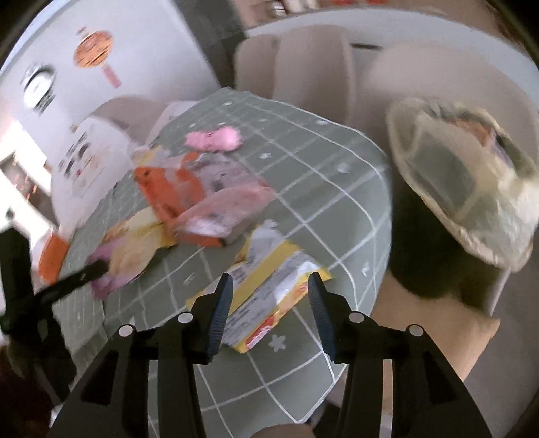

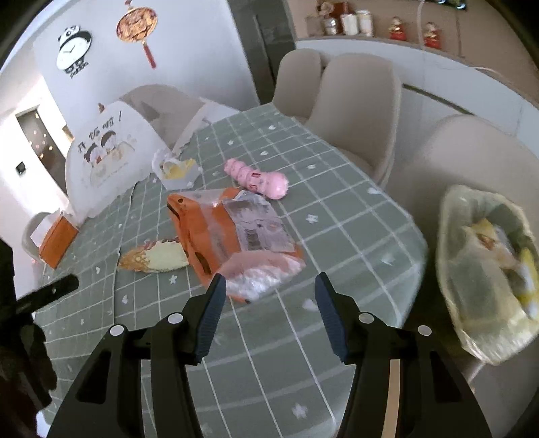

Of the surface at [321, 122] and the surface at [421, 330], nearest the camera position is the surface at [421, 330].
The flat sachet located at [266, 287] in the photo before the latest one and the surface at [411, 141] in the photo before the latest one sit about 19 cm from each other.
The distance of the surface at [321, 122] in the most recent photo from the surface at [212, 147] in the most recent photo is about 63 cm.
